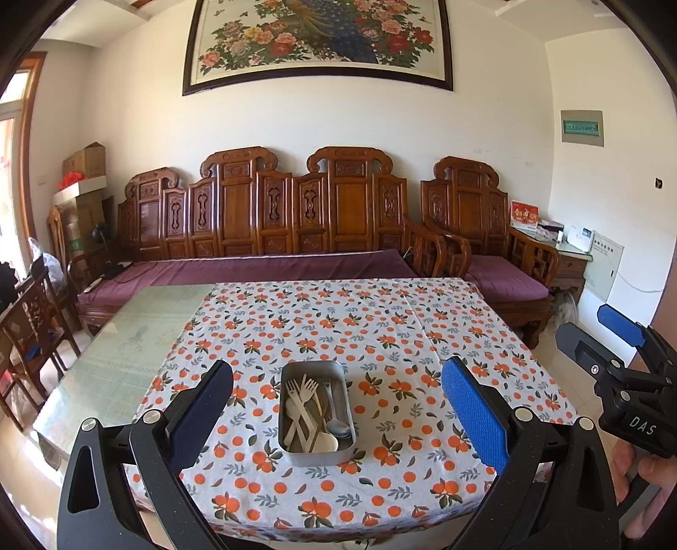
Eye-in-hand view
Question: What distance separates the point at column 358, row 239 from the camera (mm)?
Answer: 1568 mm, roughly.

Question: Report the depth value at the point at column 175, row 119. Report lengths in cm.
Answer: 124.7 cm from the camera.

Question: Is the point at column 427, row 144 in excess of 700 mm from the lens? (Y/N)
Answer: Y

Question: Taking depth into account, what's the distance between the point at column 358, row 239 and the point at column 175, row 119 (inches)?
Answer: They're about 60.8 in apart.

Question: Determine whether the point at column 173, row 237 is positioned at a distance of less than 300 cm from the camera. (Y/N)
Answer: Y

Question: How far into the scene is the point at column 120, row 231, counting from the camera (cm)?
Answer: 144.7 cm from the camera.

